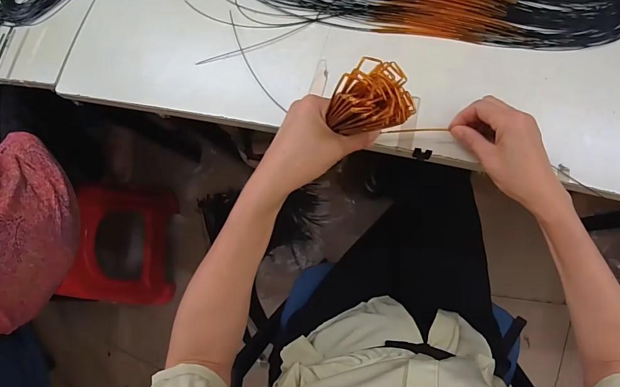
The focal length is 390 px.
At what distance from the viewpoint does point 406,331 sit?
0.452 m

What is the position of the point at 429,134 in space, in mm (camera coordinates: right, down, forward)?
(121, -61, 377)

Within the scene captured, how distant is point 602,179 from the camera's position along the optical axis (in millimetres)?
332

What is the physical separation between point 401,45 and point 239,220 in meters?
0.255

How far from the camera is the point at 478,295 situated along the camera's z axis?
53.6 centimetres

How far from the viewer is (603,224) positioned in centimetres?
95.8

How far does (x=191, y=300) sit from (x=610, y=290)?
39.1 centimetres

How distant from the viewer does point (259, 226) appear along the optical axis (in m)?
0.339

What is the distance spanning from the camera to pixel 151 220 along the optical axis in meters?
1.094

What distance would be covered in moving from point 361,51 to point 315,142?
153 millimetres

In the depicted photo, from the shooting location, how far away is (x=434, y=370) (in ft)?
1.019

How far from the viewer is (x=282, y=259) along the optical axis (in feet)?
3.704

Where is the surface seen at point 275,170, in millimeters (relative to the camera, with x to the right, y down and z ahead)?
(-29, -19, 320)

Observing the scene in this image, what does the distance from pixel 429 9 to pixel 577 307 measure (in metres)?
0.362

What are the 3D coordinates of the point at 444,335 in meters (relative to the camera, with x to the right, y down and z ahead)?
(0.165, 0.185, 0.448)

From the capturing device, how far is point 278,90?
41.8 cm
